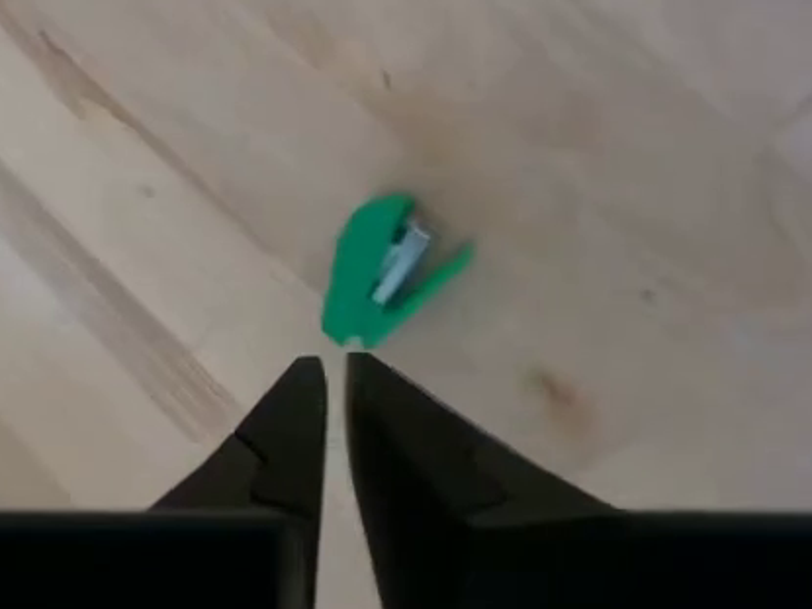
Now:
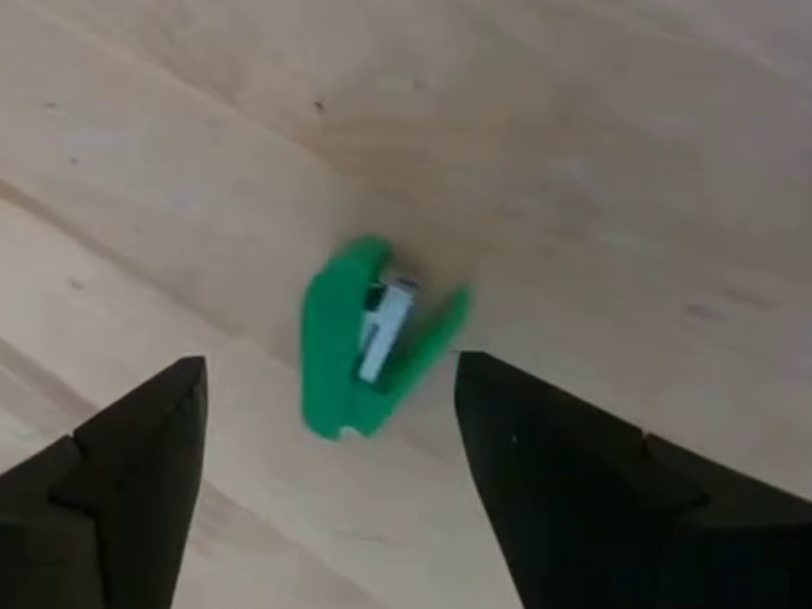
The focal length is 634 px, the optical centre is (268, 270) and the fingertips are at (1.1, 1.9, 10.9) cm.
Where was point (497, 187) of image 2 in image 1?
[512, 167]
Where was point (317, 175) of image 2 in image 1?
[373, 133]
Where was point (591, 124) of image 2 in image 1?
[592, 133]
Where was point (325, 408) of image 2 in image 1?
[340, 318]
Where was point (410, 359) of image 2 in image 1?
[415, 292]
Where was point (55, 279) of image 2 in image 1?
[130, 183]
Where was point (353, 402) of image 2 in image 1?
[364, 317]
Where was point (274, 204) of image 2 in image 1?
[332, 151]
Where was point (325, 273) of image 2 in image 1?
[360, 213]
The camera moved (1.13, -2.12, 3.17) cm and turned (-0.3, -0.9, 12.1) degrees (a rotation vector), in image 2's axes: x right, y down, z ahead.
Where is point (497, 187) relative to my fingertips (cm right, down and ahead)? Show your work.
In image 1: (512, 167)
Lens distortion: small
Without the rotation = (512, 167) rotated by (0.3, 0.9, -12.1) degrees = (496, 113)
Disparity in y = 113 - 187 = -74 px
Pixels from centre = 113 - 270 = -157 px
Depth = (focal length × move down - pixels from centre × move ahead) / disparity = (634 × (-2.12) - (-157) × 3.17) / (-74) = (-1344.08 - (-497.69)) / (-74) = -846.39 / (-74) = 11.4 cm
Right of the camera = (x - centre x) × depth / focal length = (497 - 268) × 11.4 / 634 = 4.1 cm
Down from the camera = (y - centre y) × depth / focal length = (187 - 270) × 11.4 / 634 = -1.5 cm
From the fingertips = (right, down, depth) - fingertips = (4.1, -1.5, 11.4) - (1.1, 1.9, 10.9) = (3.0, -3.4, 0.5) cm
Would the fingertips close on that exact spot? no
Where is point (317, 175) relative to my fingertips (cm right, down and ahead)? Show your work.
In image 1: (373, 133)
Lens distortion: small
Without the rotation = (373, 133) rotated by (0.3, 0.9, -12.1) degrees = (352, 109)
Disparity in y = 109 - 175 = -66 px
Pixels from centre = 109 - 270 = -161 px
Depth = (focal length × move down - pixels from centre × move ahead) / disparity = (634 × (-2.12) - (-161) × 3.17) / (-66) = (-1344.08 - (-510.37)) / (-66) = -833.71 / (-66) = 12.6 cm
Right of the camera = (x - centre x) × depth / focal length = (317 - 268) × 12.6 / 634 = 1.0 cm
Down from the camera = (y - centre y) × depth / focal length = (175 - 270) × 12.6 / 634 = -1.9 cm
From the fingertips = (right, down, depth) - fingertips = (1.0, -1.9, 12.6) - (1.1, 1.9, 10.9) = (-0.1, -3.8, 1.7) cm
Would the fingertips close on that exact spot? no
